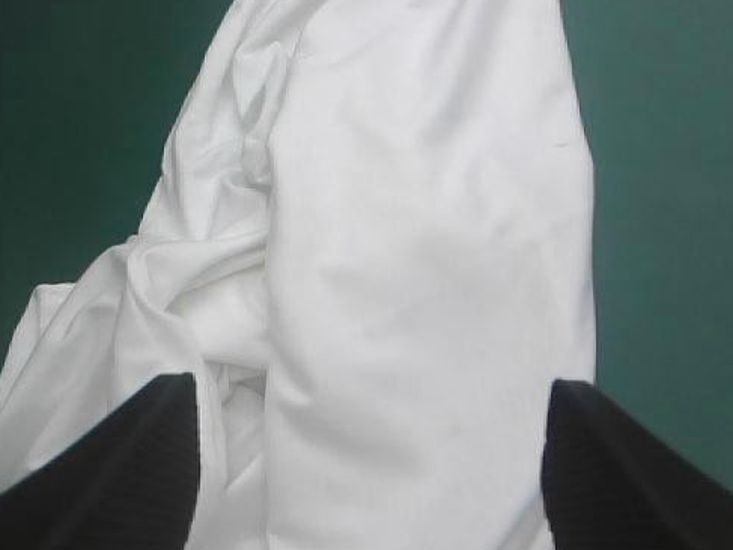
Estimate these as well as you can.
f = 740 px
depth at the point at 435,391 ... 12.3 inches
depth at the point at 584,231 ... 13.8 inches
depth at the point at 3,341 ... 14.1 inches
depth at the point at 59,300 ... 14.3 inches
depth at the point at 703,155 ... 15.2 inches
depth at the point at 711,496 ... 3.4 inches
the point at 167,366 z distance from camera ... 11.4 inches
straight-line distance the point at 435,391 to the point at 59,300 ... 7.4 inches
